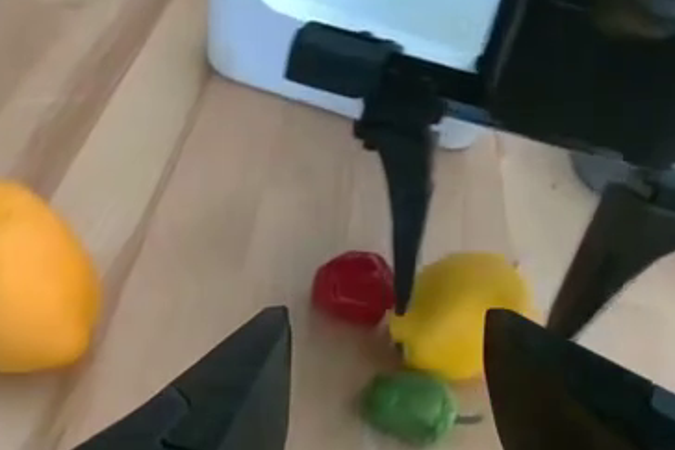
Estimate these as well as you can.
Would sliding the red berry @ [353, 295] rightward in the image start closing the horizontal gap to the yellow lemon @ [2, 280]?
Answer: no
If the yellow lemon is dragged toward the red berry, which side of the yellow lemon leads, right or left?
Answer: right
